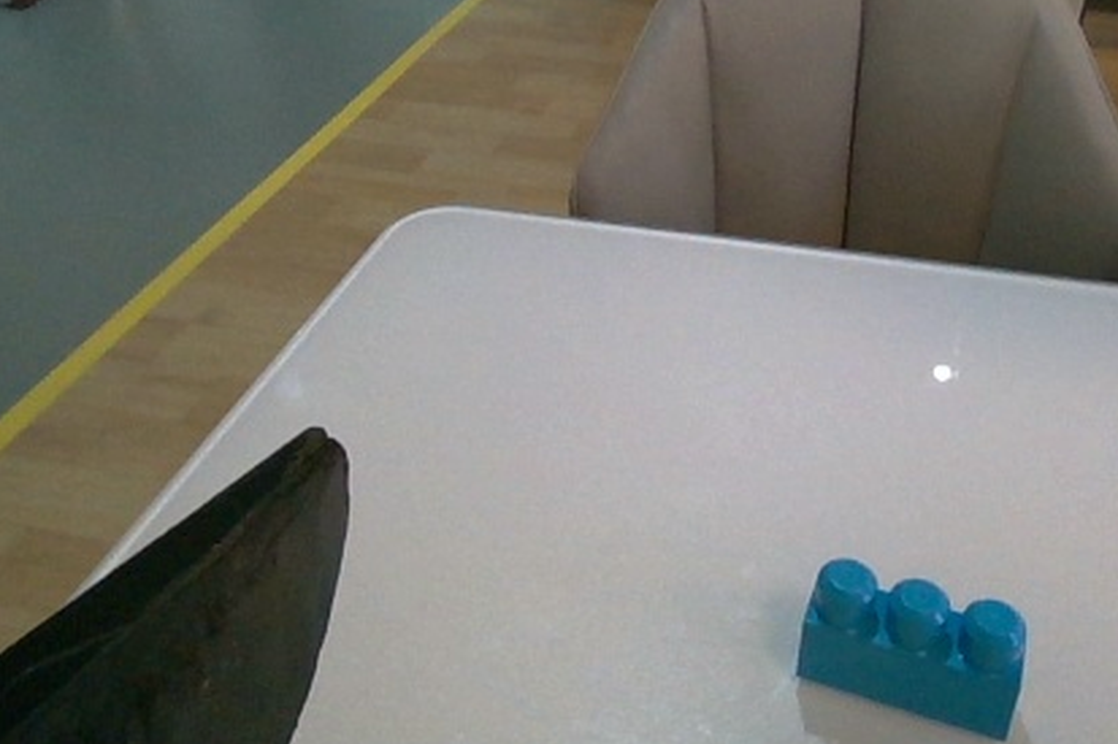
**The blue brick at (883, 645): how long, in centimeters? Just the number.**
9.0

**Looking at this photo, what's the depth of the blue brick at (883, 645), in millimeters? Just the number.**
457

